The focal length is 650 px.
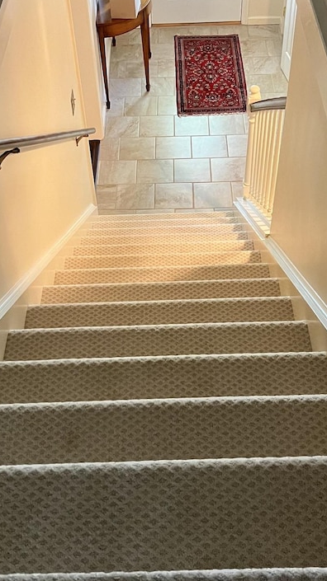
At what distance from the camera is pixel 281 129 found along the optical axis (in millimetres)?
3487

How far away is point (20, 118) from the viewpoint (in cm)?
268

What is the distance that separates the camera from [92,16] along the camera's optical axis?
16.6 ft

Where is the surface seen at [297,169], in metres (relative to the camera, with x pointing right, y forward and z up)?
(0.57, 2.77, 0.52)

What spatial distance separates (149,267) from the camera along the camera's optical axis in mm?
3446

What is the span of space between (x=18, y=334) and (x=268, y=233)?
1.79 metres

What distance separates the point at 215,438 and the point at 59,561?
49 cm

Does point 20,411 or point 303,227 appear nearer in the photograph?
point 20,411

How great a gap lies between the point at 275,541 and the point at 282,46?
6243 mm

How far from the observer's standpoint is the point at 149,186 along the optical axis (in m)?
5.65

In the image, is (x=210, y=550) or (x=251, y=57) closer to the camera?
(x=210, y=550)

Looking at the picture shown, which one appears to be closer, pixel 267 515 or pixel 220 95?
pixel 267 515

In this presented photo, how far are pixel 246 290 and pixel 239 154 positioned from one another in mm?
3165

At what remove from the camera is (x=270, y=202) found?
4.06m

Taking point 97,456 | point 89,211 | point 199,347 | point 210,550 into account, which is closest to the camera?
point 210,550

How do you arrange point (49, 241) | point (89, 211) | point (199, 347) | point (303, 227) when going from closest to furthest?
1. point (199, 347)
2. point (303, 227)
3. point (49, 241)
4. point (89, 211)

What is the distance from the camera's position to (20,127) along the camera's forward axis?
2.68 metres

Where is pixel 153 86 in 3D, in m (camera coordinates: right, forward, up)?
(-0.11, 6.62, 2.11)

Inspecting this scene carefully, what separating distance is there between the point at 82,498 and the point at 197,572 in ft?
1.13

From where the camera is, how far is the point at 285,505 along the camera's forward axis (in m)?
1.38

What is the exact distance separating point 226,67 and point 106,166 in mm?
1963

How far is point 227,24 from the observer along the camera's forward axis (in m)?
7.44

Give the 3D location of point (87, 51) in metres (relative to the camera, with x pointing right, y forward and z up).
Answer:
(-0.59, 4.94, 1.85)
